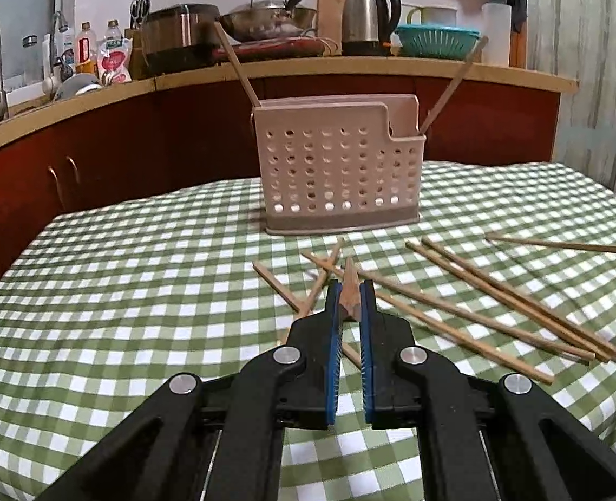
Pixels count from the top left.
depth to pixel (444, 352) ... 8.7 inches
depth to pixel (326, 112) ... 12.1 inches
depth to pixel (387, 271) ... 12.4 inches
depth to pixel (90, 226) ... 17.4 inches
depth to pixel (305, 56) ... 34.5 inches
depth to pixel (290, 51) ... 31.7 inches
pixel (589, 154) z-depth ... 47.9 inches
